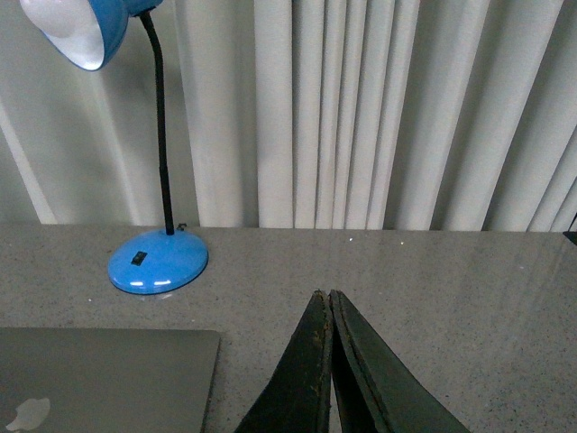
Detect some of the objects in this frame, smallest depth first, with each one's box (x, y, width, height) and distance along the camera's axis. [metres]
1. blue desk lamp: [20, 0, 188, 294], 0.340 m
2. gray laptop: [0, 328, 220, 105], 0.356 m
3. black object: [131, 251, 17, 15], 0.486 m
4. white curtain: [0, 0, 577, 231], 0.507 m

